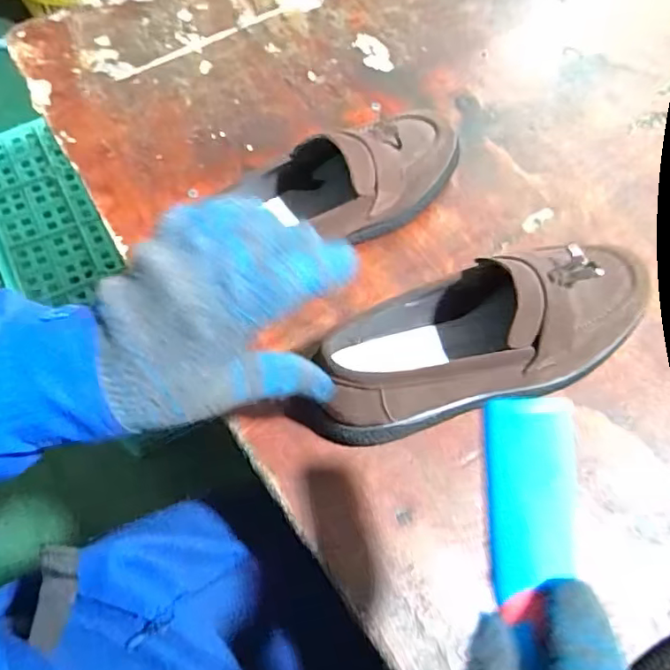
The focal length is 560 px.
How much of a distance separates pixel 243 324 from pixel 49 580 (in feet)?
0.682

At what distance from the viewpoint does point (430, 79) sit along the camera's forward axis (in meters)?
0.524

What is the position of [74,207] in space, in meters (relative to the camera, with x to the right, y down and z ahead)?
(-0.393, -0.193, 0.842)

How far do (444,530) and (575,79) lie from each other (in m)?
0.438

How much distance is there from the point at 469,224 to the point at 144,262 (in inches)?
10.85

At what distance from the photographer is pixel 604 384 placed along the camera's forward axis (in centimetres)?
39.6

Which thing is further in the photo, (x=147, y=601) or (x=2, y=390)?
(x=147, y=601)

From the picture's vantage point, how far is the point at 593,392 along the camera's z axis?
39.3 centimetres

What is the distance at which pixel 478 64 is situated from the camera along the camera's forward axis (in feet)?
1.749

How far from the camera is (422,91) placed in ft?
1.692

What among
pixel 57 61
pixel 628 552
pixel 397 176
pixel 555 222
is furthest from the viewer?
pixel 57 61

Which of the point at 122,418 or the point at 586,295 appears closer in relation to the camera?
the point at 122,418

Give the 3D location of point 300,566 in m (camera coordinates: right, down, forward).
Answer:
(-0.041, 0.274, 0.660)

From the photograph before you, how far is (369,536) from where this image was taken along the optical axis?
13.79 inches

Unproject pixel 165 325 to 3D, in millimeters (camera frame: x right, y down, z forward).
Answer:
(-81, -4, 268)

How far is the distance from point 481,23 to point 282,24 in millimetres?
199

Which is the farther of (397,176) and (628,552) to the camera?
(397,176)

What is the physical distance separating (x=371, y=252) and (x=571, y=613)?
0.298 m

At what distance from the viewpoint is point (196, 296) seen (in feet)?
0.881

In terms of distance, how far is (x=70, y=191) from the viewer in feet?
2.778

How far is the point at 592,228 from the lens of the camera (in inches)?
17.94

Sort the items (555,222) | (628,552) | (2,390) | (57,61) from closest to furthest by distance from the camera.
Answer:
(2,390)
(628,552)
(555,222)
(57,61)

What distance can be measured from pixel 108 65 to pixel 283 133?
0.185 metres
